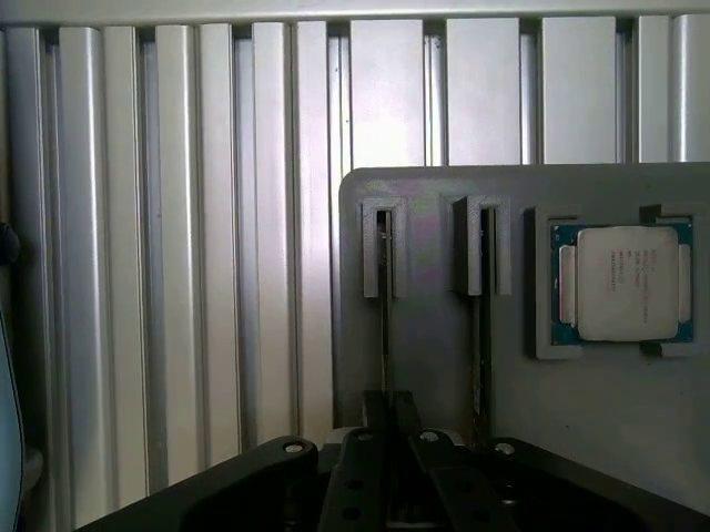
<question>Quick one: is the square silver processor under 0.6 inches wide? Write 1 for yes and 0 for no.</question>
<answer>0</answer>
